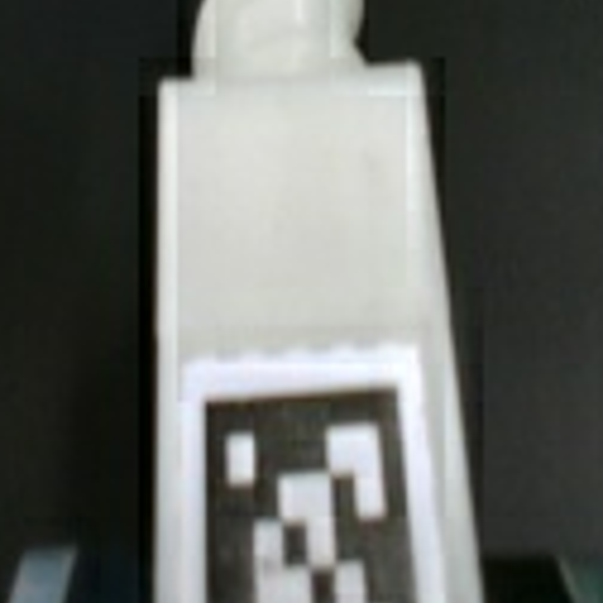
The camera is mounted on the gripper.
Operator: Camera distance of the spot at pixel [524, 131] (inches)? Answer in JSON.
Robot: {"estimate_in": 4.8}
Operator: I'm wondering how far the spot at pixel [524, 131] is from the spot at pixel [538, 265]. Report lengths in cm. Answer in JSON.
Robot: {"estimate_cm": 1.4}
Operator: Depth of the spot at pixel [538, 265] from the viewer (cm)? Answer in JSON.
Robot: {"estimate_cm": 11.6}
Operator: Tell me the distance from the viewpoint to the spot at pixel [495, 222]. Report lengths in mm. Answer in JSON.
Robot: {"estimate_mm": 118}
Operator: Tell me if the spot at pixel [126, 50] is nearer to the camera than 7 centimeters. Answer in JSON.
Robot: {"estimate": false}
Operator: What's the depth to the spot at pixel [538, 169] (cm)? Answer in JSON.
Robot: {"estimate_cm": 12.0}
